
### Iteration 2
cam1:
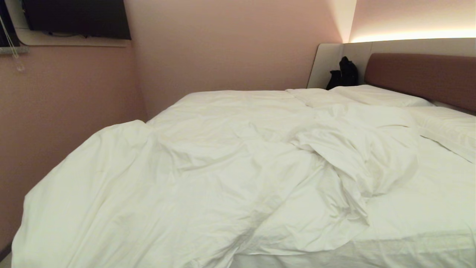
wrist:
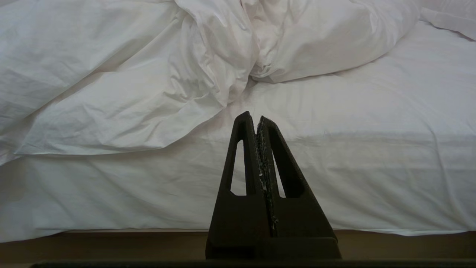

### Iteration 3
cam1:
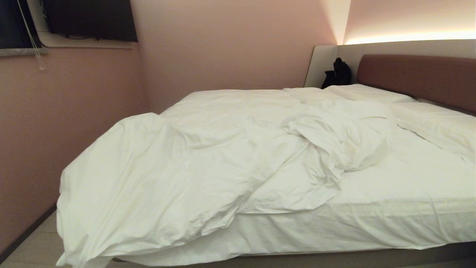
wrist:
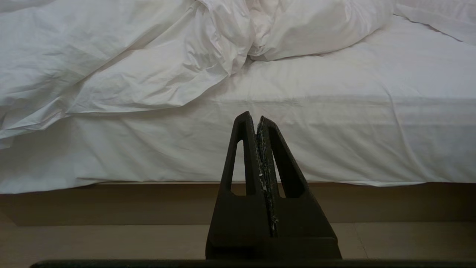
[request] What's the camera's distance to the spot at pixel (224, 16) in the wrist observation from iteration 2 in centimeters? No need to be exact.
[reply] ~34 centimeters
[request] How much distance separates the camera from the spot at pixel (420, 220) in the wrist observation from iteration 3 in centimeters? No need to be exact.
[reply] ~83 centimeters
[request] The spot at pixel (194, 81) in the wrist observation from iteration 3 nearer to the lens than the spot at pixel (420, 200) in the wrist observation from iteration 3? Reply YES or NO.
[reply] YES
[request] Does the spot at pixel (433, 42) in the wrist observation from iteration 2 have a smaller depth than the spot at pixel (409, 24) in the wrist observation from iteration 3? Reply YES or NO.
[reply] YES
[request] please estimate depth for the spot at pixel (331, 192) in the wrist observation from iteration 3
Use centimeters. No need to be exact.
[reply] ~75 centimeters
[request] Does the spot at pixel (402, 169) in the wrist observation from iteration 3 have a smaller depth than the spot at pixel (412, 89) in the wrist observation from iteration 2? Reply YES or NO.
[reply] NO
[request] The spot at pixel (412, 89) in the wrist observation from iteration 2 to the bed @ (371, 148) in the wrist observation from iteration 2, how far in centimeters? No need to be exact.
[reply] ~16 centimeters
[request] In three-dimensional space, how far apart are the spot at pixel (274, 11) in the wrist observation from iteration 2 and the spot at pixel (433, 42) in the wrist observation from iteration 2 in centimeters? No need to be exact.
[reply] ~52 centimeters
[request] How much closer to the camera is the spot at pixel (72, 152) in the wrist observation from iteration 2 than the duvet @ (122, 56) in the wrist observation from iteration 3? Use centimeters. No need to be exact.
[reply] 12 centimeters
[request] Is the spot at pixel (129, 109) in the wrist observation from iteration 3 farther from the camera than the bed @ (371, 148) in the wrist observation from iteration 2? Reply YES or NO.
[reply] YES
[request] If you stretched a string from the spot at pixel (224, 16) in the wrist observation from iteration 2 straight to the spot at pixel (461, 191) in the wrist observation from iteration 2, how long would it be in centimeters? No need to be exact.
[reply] ~49 centimeters
